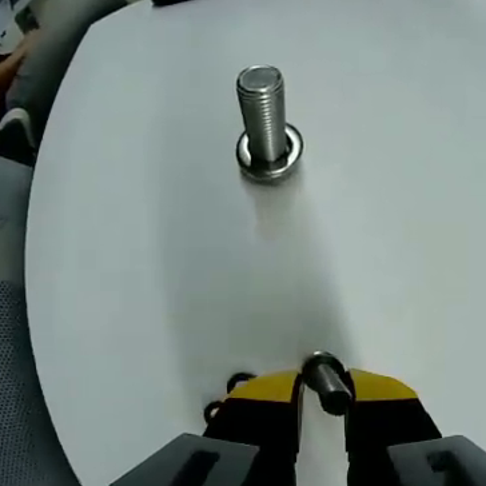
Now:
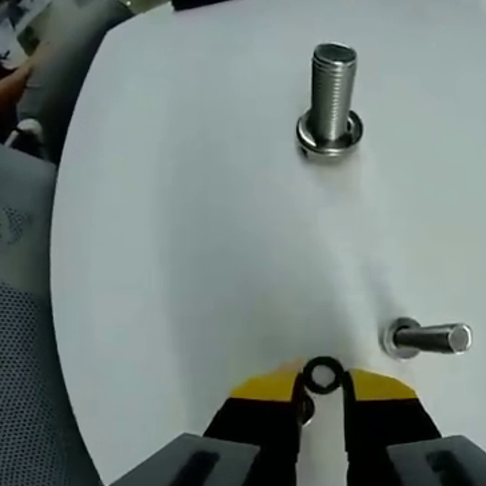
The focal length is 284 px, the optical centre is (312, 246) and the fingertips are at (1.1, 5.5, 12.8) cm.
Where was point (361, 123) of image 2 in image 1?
[302, 141]
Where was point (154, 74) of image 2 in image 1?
[125, 76]
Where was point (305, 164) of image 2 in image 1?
[246, 184]
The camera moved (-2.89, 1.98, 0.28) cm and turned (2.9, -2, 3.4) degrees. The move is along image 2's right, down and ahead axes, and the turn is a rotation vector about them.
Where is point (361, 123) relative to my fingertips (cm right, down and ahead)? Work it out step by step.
Same point in image 1: (302, 141)
Lens distortion: too large to triangulate
Depth ≈ 14.3 cm
Right of the camera ≈ 2.7 cm
Down from the camera ≈ -6.7 cm
Offset = (right, down, depth) − fingertips = (2.7, -6.7, 14.3) − (1.1, 5.5, 12.8) = (1.6, -12.2, 1.5) cm
Would closing now pinch that exact spot? no
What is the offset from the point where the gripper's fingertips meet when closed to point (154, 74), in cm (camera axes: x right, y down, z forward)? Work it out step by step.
Same point in image 1: (125, 76)
Lens distortion: too large to triangulate
Depth ≈ 18.6 cm
Right of the camera ≈ -14.0 cm
Down from the camera ≈ -15.2 cm
Offset = (right, down, depth) − fingertips = (-14.0, -15.2, 18.6) − (1.1, 5.5, 12.8) = (-15.1, -20.7, 5.8) cm
Would closing now pinch that exact spot? no
